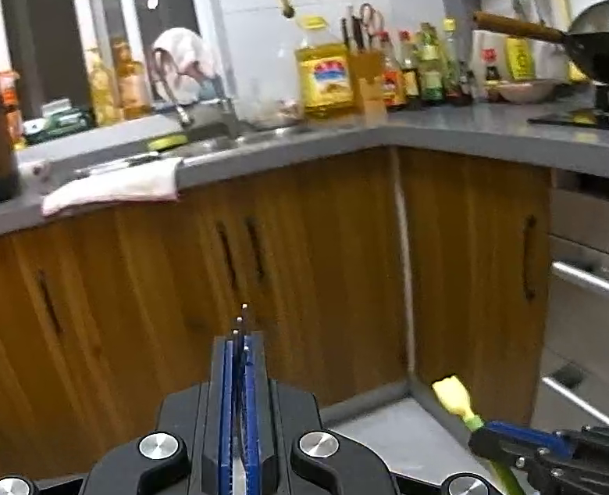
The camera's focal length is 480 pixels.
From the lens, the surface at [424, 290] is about 45.4 in away.
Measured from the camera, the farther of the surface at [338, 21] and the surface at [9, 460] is the surface at [338, 21].
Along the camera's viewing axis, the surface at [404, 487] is 3.1 in out.
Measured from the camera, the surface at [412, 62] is 50.8 in away.
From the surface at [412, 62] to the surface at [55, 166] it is 43.2 in.
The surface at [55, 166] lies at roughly 50.5 in from the camera.
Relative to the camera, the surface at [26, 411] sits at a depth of 37.5 in.
